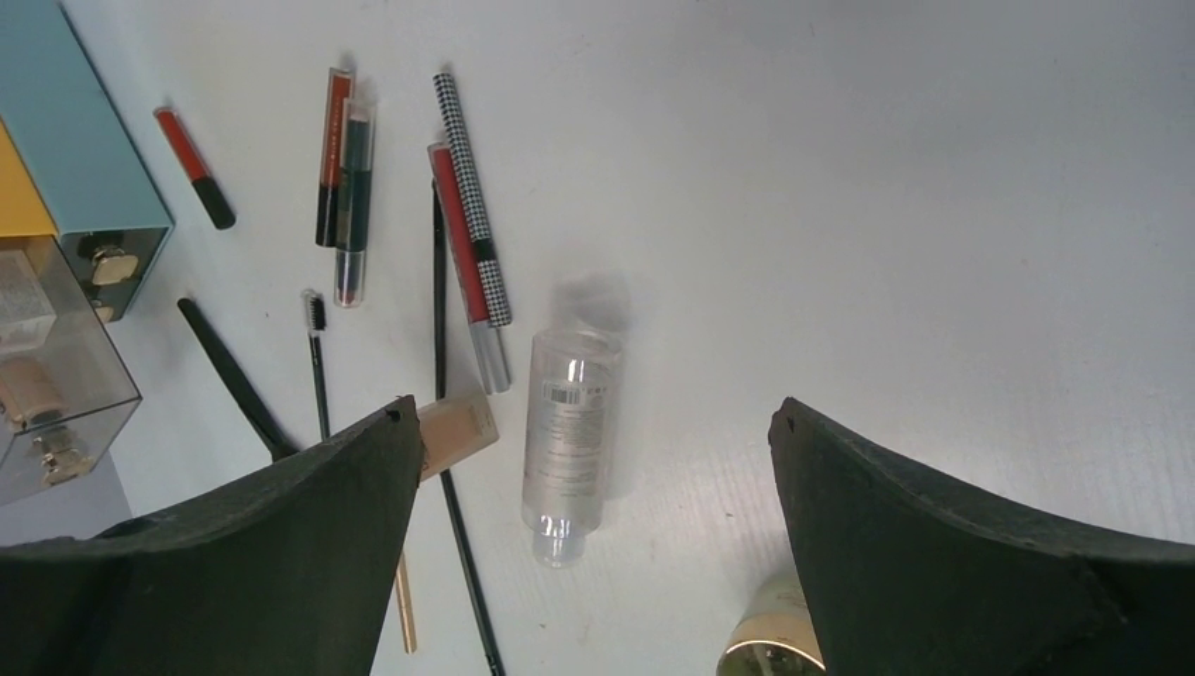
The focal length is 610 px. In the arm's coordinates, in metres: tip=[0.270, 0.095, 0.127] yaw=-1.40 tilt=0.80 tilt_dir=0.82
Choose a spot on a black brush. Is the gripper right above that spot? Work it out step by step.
Black brush: pixel (313, 302)
Spot straight below the gripper: (754, 309)
Offset right in the image: about -0.293 m
Offset up in the image: about -0.031 m
Image right, in the arm's axes = (cos(yaw), sin(yaw)) = (cos(-1.40), sin(-1.40)) = (0.170, -0.985)
Image up, in the arm's axes = (-sin(yaw), cos(yaw)) = (0.985, 0.170)
Move = offset right * image right + offset up * image up = -0.293 * (0.170, -0.985) + (-0.031) * (0.985, 0.170) = (-0.080, 0.283) m
Target = tip + move = (0.270, 0.095) + (-0.080, 0.283) = (0.190, 0.378) m
Distance to move = sqrt((-0.080)^2 + 0.283^2) = 0.294 m
Lined up (within 0.02 m)? 0.294 >= 0.02, so no
